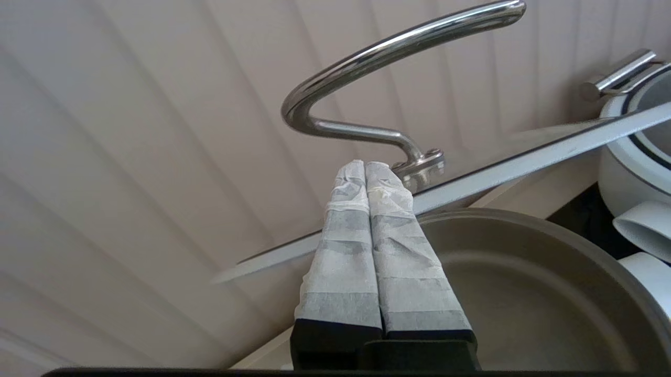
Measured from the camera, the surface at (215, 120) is 34.8 centimetres away.
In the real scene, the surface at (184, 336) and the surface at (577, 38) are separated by 69.6 centimetres, point to point.
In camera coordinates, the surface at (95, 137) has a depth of 30.6 centimetres.
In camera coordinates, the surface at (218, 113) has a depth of 34.5 centimetres.
